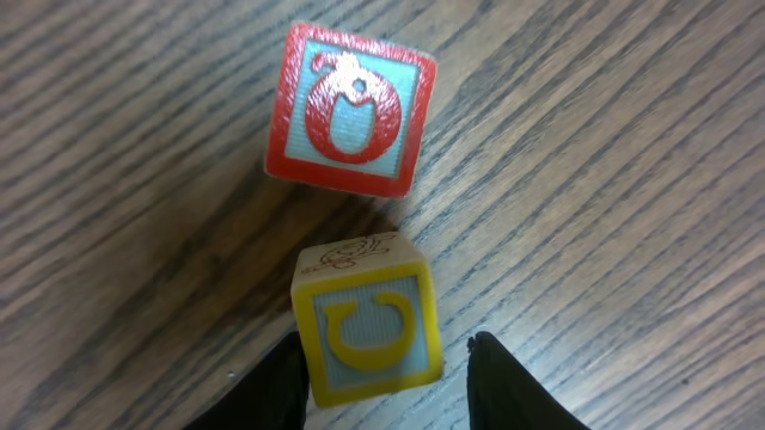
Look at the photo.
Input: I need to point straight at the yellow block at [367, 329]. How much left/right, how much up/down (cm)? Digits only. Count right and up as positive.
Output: -0.2, 1.4
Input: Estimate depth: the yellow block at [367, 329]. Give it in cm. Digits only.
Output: 8.3
